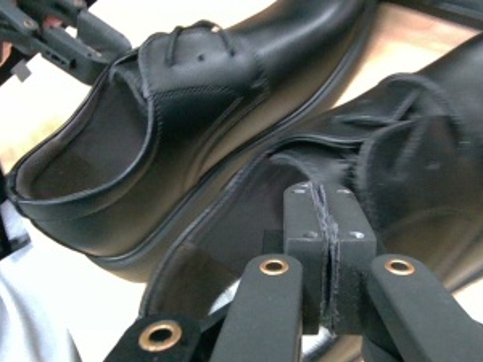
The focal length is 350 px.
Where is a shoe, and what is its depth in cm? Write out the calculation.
Location: (208, 90)
Edges: (143, 45), (237, 152)
Apparent size = √((237 - 143)² + (152 - 45)²) = 142 px
Physical size ≈ 8.2 cm
Depth = focal length × physical size / apparent size = 350 × 8.2 / 142 = 20.2 cm
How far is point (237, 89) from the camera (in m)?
0.203
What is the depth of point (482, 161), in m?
0.133
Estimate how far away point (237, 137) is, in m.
0.221
